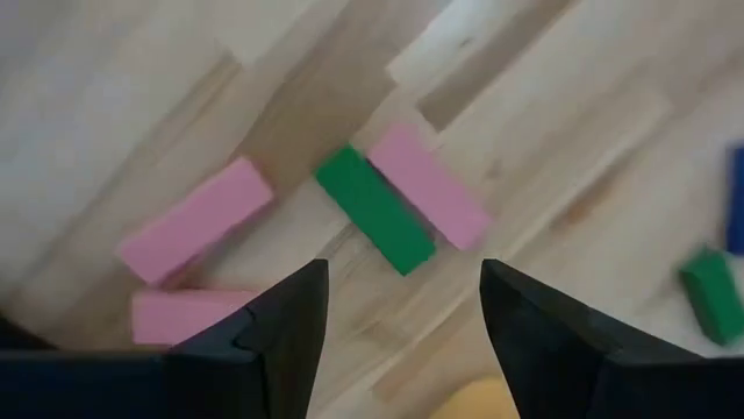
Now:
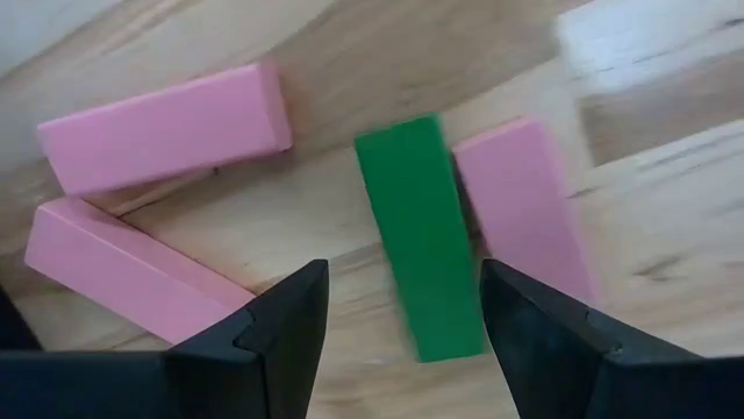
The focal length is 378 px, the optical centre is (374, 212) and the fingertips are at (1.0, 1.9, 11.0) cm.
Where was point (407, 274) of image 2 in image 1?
[372, 231]
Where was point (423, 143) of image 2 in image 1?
[350, 160]
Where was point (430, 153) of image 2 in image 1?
[356, 164]
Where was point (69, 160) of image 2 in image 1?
[144, 261]
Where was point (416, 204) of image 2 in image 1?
[361, 192]
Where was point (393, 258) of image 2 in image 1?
[363, 228]
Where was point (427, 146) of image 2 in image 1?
[353, 161]
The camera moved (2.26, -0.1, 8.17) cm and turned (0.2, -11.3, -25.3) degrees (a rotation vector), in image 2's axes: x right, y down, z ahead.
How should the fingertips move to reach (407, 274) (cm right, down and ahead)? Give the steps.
Match in image 1: (372, 231)
Lens distortion: small
Corrected for the turn = (372, 231) rotated by (-0.2, 11.3, 25.3) degrees = (437, 246)
Parallax in x = 437 − 407 = 30 px
Pixels from centre = 437 − 374 = 63 px
Depth = (focal length × move right − pixels from centre × move ahead) ÷ parallax = (378 × 2.26 − 63 × 8.17) ÷ 30 = (854.28 − 514.71) ÷ 30 = 339.57 ÷ 30 = 11.3 cm
Right of the camera = (x − centre x) × depth ÷ focal length = (407 − 374) × 11.3 ÷ 378 = 1.0 cm
Down from the camera = (y − centre y) × depth ÷ focal length = (274 − 212) × 11.3 ÷ 378 = 1.9 cm
Offset = (right, down, depth) − fingertips = (1.0, 1.9, 11.3) − (1.0, 1.9, 11.0) = (0.0, 0.0, 0.3) cm
Would the fingertips close on that exact spot? yes
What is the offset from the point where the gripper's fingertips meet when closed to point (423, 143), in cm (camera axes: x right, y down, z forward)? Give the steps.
Match in image 1: (350, 160)
Lens distortion: small
Corrected for the turn = (350, 160) rotated by (-0.2, 11.3, 25.3) degrees = (447, 172)
Parallax in y = 172 − 143 = 29 px
Pixels from centre = 172 − 212 = -40 px
Depth = (focal length × move down − pixels from centre × move ahead) ÷ parallax = (378 × (-0.1) − (-40) × 8.17) ÷ 29 = (-37.8 − (-326.8)) ÷ 29 = 289 ÷ 29 = 10.0 cm
Right of the camera = (x − centre x) × depth ÷ focal length = (423 − 374) × 10.0 ÷ 378 = 1.3 cm
Down from the camera = (y − centre y) × depth ÷ focal length = (143 − 212) × 10.0 ÷ 378 = -1.8 cm
Offset = (right, down, depth) − fingertips = (1.3, -1.8, 10.0) − (1.0, 1.9, 11.0) = (0.3, -3.7, -1.0) cm
Would the fingertips close on that exact spot? no
